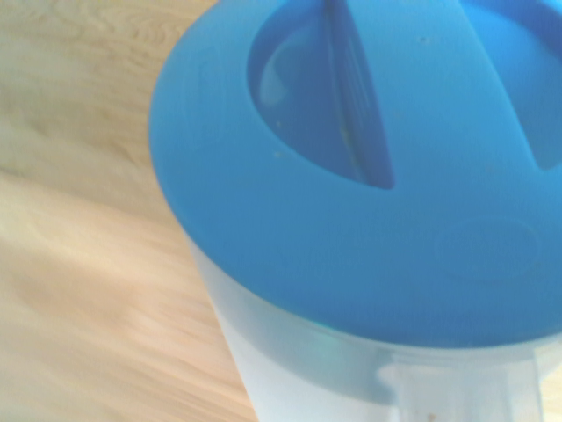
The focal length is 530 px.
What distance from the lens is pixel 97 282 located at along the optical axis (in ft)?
1.468

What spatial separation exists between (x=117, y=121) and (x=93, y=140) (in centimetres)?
2.9

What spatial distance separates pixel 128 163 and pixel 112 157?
0.050ft

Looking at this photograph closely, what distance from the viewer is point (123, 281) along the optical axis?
44.8cm

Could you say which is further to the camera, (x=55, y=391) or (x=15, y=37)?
(x=15, y=37)

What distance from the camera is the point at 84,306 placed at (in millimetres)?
439

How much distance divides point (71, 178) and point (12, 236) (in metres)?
0.071

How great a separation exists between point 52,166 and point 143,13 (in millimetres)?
206

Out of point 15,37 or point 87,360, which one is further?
point 15,37

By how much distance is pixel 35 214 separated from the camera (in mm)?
476

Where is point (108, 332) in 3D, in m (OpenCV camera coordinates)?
(-0.139, 0.101, 0.429)

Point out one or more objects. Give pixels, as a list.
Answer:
- blue lid (369, 176)

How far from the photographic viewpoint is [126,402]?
15.97 inches

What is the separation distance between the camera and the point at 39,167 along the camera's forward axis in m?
0.497

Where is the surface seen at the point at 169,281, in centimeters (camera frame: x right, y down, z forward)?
(-9.4, 6.3, 44.8)

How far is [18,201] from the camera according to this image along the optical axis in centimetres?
48.1

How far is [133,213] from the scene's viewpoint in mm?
477
